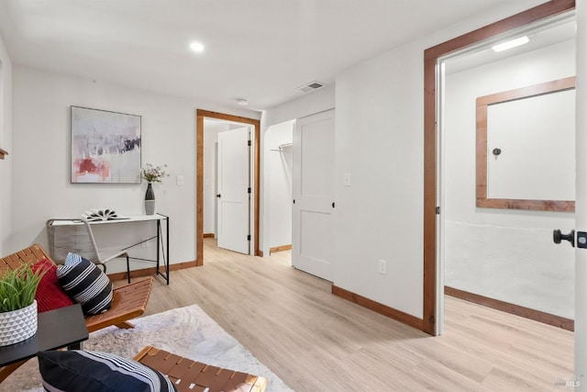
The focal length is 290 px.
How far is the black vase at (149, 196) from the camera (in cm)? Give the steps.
Edge pixels: (149, 182), (149, 215)
Actual span ≈ 39.7 cm
Span in the image = 215 - 182 = 33 px
Distance from the camera = focal length · actual span / span in the image = 290 · 39.7 / 33 = 348.9 cm
